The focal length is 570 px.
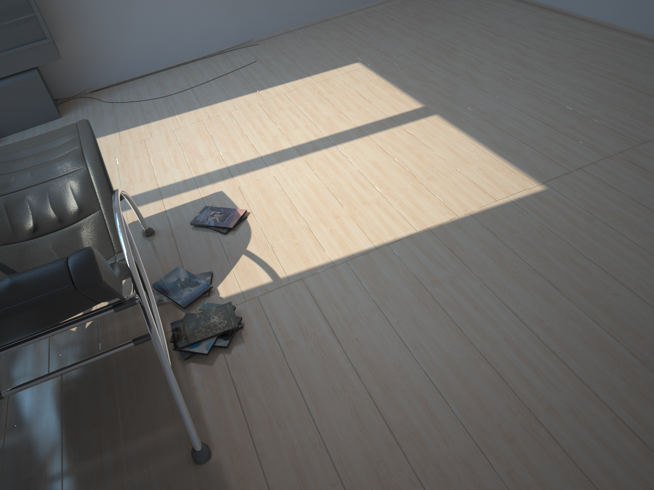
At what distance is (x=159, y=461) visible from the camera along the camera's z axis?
88.2 inches

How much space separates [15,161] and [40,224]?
551 millimetres

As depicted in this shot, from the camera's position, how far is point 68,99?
19.0 ft

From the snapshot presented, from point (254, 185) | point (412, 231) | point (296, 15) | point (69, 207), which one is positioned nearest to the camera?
point (69, 207)

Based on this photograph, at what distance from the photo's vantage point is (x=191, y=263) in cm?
323

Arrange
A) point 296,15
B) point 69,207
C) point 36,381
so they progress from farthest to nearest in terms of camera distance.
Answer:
1. point 296,15
2. point 69,207
3. point 36,381

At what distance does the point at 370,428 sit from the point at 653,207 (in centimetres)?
190

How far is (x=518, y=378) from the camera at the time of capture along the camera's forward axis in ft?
7.39

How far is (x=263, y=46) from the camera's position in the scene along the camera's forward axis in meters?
6.03

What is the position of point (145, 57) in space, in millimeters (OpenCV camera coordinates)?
(-1880, -1940, 5860)

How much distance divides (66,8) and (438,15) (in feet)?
12.0

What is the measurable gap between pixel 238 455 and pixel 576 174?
240cm

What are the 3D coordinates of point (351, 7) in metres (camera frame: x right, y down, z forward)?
(0.28, -2.68, 6.38)

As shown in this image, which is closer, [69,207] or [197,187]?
[69,207]

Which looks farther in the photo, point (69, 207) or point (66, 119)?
point (66, 119)

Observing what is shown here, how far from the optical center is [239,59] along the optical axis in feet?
19.1

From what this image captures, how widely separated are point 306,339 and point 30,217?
1497mm

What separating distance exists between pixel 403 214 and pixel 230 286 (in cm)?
106

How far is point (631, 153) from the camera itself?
3.31 m

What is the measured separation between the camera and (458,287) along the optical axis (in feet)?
8.88

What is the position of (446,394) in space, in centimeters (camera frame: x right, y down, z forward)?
(47, 59, 225)

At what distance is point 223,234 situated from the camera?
3.40m

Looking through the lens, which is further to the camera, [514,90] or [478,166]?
[514,90]
